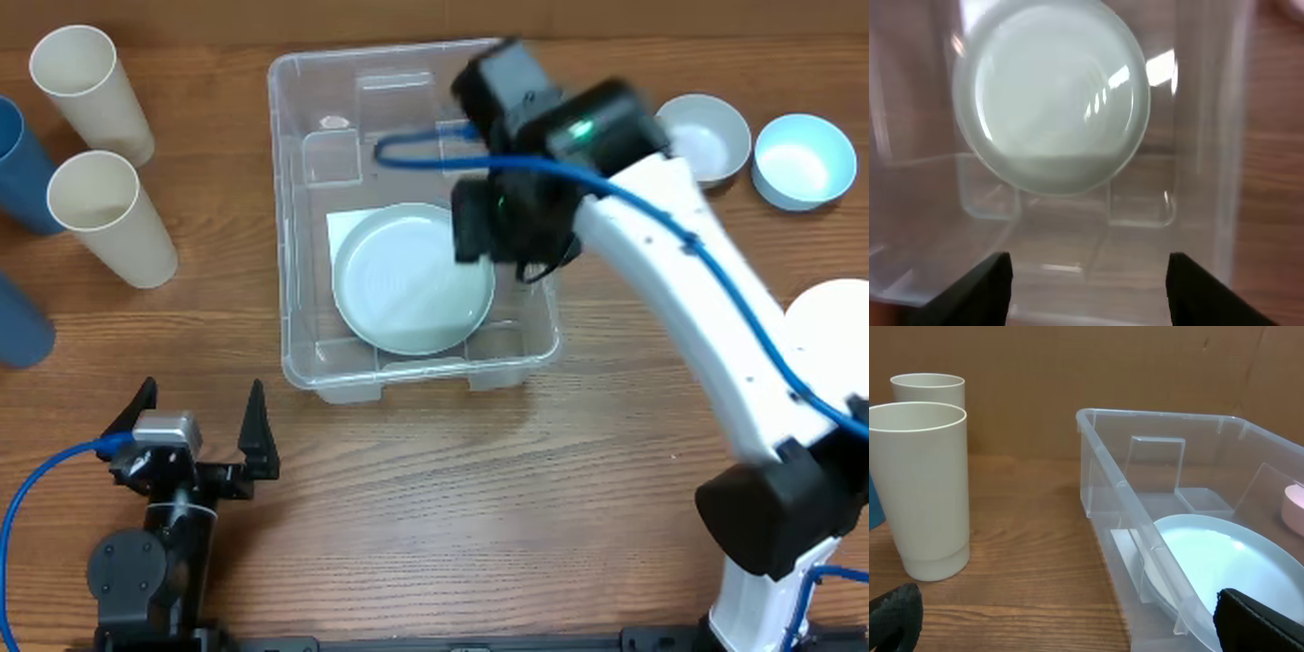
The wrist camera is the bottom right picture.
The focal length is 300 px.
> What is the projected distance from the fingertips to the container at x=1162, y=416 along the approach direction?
about 38.9 centimeters
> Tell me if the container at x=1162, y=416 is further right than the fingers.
yes
